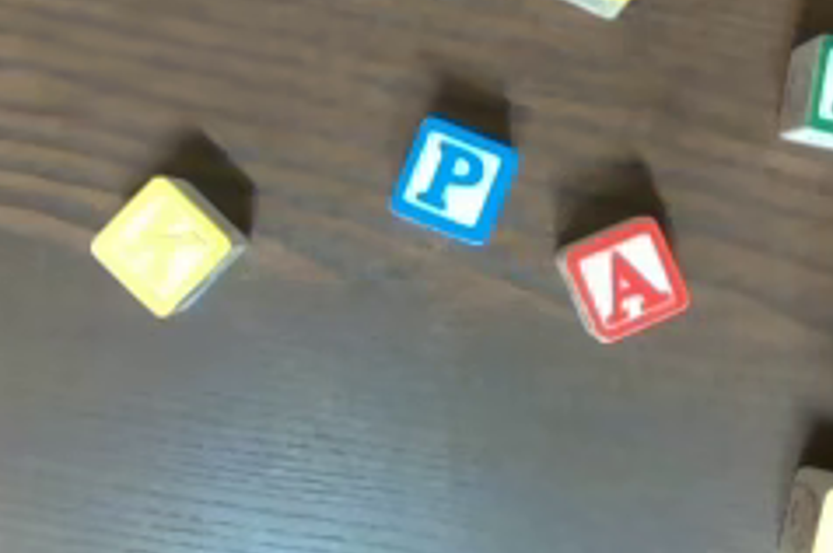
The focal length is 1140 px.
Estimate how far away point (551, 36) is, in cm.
36.8
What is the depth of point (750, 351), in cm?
36.5
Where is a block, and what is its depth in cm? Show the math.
Position in the image: (169, 246)
Endpoints: (127, 204), (209, 286)
Span in the image = sqrt((209 - 127)^2 + (286 - 204)^2) = 116 px
Physical span ≈ 3.4 cm
Distance from the camera = focal length * physical span / span in the image = 1140 * 3.4 / 116 = 33.4 cm
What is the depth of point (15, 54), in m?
0.361
